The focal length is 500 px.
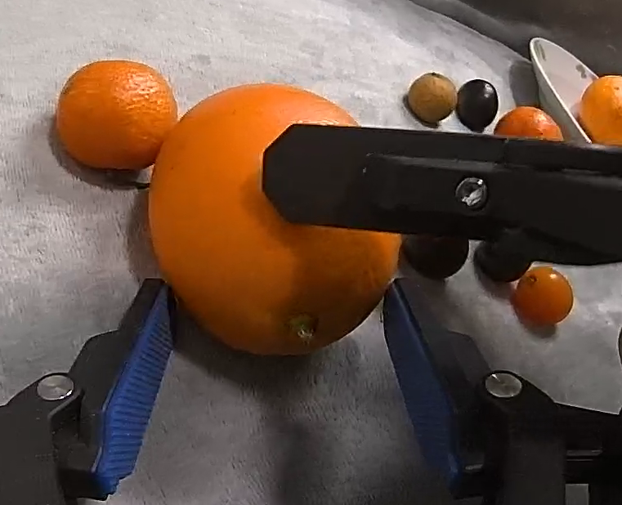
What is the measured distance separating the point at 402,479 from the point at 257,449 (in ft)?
0.146

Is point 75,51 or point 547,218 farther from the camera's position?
point 75,51

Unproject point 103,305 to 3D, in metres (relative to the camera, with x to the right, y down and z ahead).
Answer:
(-0.051, 0.015, 0.118)

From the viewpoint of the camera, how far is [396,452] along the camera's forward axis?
0.452 ft

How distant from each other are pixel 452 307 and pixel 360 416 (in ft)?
0.206

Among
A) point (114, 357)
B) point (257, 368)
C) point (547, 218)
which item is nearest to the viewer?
point (547, 218)

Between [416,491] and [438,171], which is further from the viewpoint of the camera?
[416,491]

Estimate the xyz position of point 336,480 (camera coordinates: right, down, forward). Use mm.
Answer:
(7, 62, 125)

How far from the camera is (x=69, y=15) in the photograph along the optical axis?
15.8 centimetres

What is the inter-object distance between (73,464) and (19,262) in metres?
0.064

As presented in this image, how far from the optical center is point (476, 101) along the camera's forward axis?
0.835 ft

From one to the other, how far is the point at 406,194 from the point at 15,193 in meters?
0.102

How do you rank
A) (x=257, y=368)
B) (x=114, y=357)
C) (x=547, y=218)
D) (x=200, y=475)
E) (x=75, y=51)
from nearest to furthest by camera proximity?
(x=547, y=218)
(x=114, y=357)
(x=200, y=475)
(x=257, y=368)
(x=75, y=51)

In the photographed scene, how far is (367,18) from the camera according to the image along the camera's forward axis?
0.270 metres

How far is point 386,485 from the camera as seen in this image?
0.428 ft

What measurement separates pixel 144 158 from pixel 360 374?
8.8 cm

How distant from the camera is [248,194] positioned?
0.102m

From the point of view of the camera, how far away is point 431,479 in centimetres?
13.8

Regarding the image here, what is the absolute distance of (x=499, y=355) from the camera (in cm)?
17.9

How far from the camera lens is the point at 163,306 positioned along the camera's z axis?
0.371 feet

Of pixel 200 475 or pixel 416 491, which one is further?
pixel 416 491

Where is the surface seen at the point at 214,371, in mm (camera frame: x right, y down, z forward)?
(-24, 31, 125)

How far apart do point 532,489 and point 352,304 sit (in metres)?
0.058
